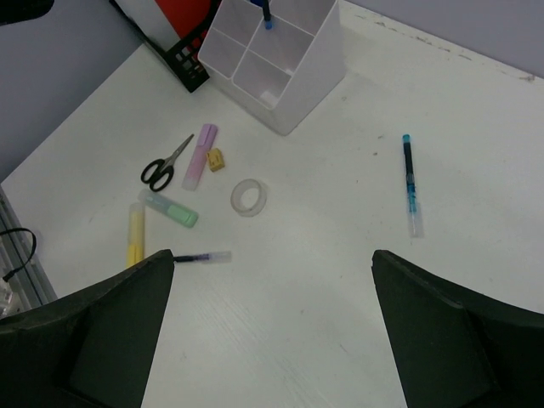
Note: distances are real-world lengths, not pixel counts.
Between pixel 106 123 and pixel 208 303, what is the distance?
17.03 inches

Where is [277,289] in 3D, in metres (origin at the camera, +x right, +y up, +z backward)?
(0.002, -0.107, -0.430)

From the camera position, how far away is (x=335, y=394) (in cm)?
36.7

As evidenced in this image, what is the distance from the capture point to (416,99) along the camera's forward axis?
1.544 feet

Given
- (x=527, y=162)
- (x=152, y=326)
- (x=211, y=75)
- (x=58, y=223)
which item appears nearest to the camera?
(x=152, y=326)

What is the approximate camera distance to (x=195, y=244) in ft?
1.611

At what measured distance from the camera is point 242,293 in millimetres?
442

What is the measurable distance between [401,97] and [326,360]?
1.211ft

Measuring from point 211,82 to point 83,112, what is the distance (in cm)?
29.7

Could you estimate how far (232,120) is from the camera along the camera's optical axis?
55.8cm

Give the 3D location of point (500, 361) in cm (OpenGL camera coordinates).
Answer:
(4.4, -3.1, -6.6)

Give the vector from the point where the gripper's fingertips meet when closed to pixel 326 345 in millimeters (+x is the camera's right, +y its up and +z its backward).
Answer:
(61, -139, -240)

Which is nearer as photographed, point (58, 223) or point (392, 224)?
point (392, 224)

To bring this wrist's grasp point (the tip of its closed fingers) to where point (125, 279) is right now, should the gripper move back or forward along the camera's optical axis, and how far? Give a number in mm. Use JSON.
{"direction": "back", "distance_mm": 42}

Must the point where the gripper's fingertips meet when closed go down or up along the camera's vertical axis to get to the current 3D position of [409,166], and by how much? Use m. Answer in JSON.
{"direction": "up", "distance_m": 0.075}

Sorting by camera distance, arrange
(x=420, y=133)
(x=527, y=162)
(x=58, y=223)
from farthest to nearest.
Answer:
(x=58, y=223) → (x=420, y=133) → (x=527, y=162)

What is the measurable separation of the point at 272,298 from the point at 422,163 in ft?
0.859

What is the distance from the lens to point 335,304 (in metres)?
0.402

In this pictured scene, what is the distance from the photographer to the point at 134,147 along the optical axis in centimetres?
60.5

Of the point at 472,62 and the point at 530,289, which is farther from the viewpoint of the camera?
the point at 472,62

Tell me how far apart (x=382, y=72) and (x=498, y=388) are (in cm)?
51.1

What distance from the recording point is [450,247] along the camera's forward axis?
387 millimetres

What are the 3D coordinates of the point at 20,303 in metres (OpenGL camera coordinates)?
(-0.417, -0.158, -0.539)

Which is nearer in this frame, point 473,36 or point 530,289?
point 530,289

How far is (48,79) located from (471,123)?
771 mm

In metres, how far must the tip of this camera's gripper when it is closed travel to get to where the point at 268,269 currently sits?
0.302

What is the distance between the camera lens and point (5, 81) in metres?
0.628
